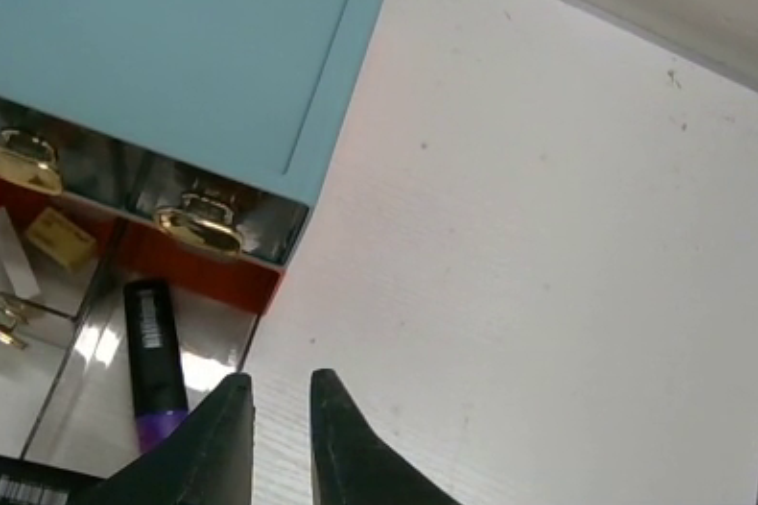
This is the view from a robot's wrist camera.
Were the teal drawer box at 144,52 exchanged with an item placed at the very middle of the picture, in which direction, right or left, would the item be carried? -> Left.
If you stood in front of the camera facing into its lens, which hand would be on the side of the teal drawer box at 144,52: left or right? -> Right.
If this photo were cropped to just its left half, would most of the barcode label at 43,496 survive the crop? -> Yes.
